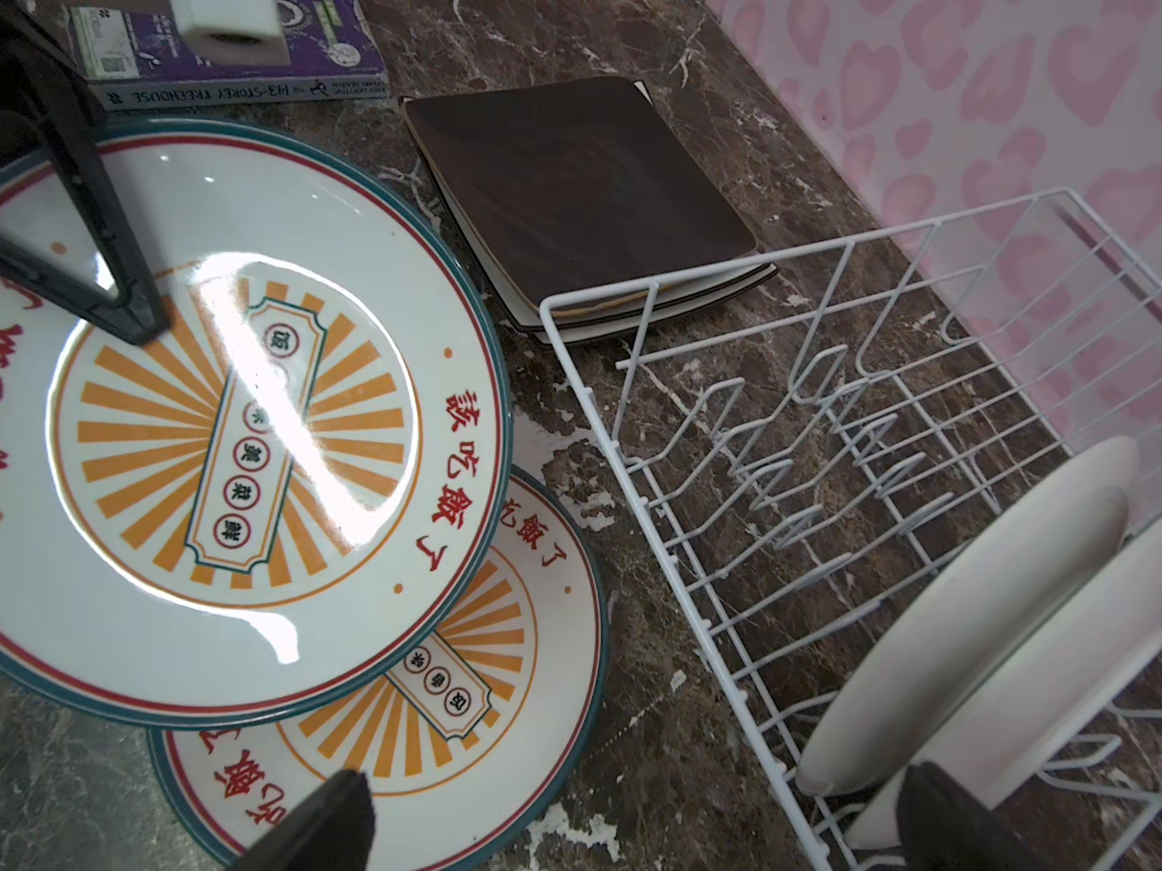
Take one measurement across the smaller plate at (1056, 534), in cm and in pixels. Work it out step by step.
Actual span ≈ 3.3 cm
Opposite edges: (933, 582), (1007, 655)
Span in the image = √((1007 − 933)² + (655 − 582)²) = 104 px
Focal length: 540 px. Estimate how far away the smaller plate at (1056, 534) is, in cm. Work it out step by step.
Depth = focal length × actual span ÷ span in the image = 540 × 3.3 ÷ 104 = 17.1 cm
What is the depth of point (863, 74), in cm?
55.5
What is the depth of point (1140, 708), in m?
0.37
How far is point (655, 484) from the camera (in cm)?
34.9
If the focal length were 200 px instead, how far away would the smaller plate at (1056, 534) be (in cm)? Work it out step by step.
Depth = focal length × actual span ÷ span in the image = 200 × 3.3 ÷ 104 = 6.3 cm
